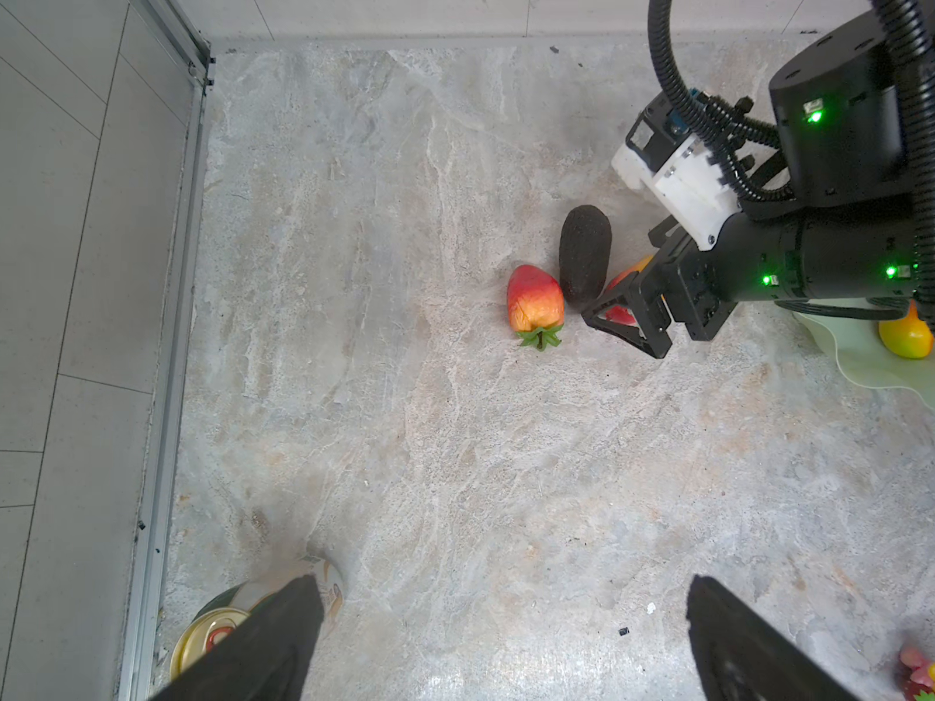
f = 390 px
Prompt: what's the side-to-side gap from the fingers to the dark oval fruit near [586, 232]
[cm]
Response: Probably 7.8 cm right.

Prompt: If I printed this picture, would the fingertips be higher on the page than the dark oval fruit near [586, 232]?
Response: No.

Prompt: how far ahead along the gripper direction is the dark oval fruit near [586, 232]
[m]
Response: Approx. 0.319 m.

